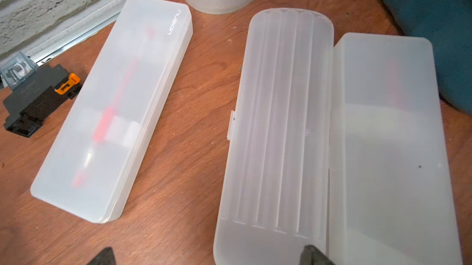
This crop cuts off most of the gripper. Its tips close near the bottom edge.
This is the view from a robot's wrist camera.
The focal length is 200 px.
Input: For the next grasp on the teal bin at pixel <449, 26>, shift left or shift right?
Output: right
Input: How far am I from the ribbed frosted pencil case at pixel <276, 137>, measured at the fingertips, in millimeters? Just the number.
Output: 101
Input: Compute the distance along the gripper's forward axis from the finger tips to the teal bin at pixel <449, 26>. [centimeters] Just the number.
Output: 12.1
